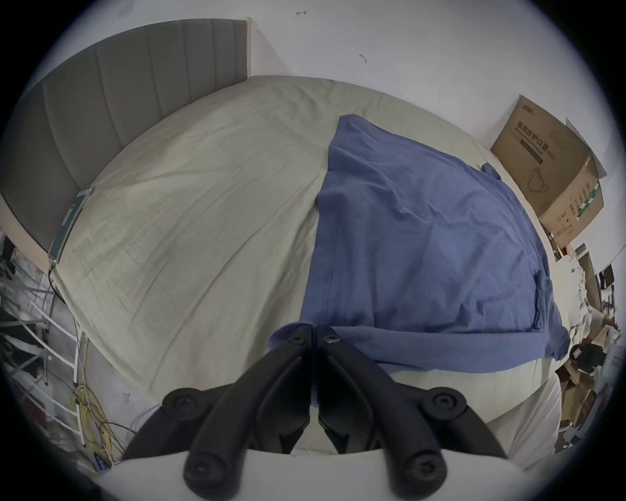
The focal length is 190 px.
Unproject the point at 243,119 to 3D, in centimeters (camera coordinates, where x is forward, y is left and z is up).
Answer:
(29.8, 14.2, 26.8)

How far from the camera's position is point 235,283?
0.449ft

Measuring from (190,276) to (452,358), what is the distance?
231mm

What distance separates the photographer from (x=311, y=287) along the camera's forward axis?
0.145 m

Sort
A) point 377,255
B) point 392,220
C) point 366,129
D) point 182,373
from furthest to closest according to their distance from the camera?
point 366,129
point 392,220
point 377,255
point 182,373

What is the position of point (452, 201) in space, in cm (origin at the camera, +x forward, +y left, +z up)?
(24.2, -22.8, 8.2)

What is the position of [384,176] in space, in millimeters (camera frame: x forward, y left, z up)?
(213, -91, 95)

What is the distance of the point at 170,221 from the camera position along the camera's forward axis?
0.159 m

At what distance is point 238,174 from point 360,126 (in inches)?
10.10

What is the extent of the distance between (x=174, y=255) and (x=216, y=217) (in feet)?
0.187

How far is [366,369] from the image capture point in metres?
0.064

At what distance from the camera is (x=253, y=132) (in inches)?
10.51

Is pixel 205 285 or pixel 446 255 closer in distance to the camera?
pixel 205 285

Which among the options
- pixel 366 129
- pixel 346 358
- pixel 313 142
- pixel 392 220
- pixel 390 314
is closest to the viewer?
pixel 346 358

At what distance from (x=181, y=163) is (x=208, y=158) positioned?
45 millimetres

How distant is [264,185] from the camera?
0.199m

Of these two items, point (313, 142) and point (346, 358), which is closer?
point (346, 358)

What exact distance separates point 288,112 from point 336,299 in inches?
15.63

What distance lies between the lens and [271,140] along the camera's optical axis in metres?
0.254

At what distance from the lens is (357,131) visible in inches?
11.49

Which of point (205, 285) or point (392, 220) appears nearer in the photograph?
point (205, 285)

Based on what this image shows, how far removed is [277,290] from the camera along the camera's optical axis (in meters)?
0.140

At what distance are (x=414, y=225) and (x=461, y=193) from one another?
0.646ft
